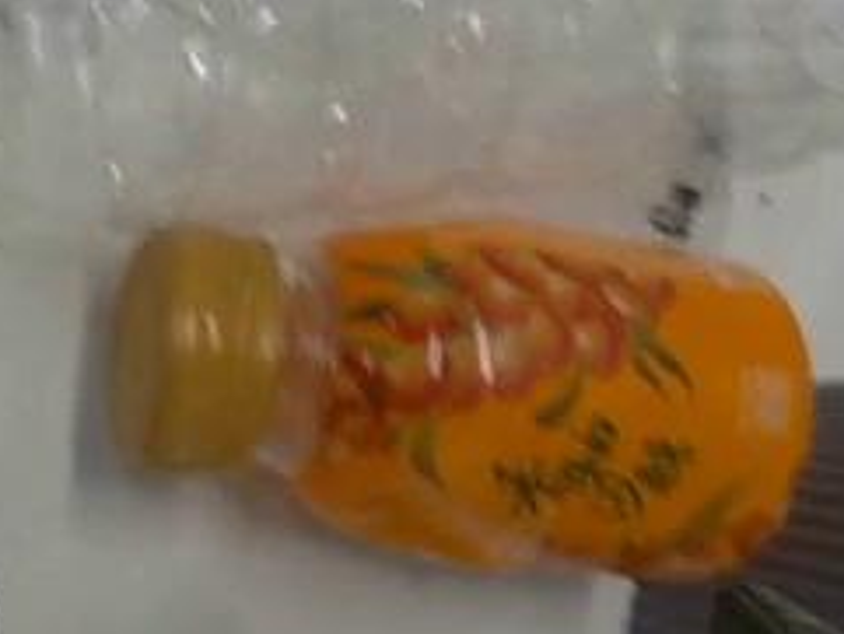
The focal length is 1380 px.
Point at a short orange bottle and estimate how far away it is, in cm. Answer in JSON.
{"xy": [481, 394], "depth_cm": 21.6}
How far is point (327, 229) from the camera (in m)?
0.225
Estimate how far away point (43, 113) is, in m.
0.196
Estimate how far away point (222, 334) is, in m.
0.210
